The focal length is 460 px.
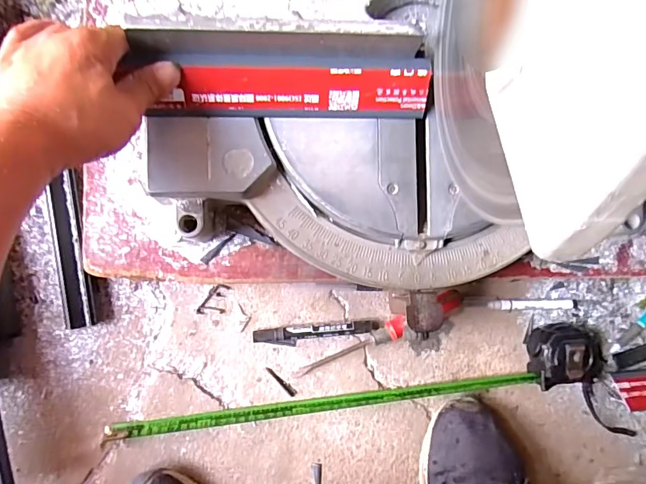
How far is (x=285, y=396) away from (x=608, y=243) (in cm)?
38.7

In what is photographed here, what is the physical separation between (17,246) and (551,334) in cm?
56.9

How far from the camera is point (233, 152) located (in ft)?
1.29

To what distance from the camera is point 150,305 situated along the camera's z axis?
1.579ft

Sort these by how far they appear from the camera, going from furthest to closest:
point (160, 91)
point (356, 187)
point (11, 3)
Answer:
point (11, 3) > point (356, 187) > point (160, 91)

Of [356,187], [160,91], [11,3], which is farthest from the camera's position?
[11,3]

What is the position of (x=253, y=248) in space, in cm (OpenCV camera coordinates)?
(-7.1, 0.7, 46.5)

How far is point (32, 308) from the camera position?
18.36 inches

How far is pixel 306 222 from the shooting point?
41.7 cm

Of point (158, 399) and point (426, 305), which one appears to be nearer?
point (426, 305)

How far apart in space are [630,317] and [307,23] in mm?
493

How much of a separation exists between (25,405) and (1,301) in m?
0.11

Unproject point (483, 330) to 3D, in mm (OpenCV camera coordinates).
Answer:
(184, 101, 528)

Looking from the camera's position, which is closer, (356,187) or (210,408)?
(356,187)

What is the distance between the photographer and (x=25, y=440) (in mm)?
465

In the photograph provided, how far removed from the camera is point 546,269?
0.50 m

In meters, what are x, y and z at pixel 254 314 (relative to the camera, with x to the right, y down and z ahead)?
(-0.074, 0.078, 0.491)

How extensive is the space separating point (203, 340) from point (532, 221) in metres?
0.36

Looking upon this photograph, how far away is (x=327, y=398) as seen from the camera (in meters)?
0.50

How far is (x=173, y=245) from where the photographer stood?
1.494 feet

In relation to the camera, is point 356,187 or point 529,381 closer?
point 356,187

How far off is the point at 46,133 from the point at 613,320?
23.43 inches

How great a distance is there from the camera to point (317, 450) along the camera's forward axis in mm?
502
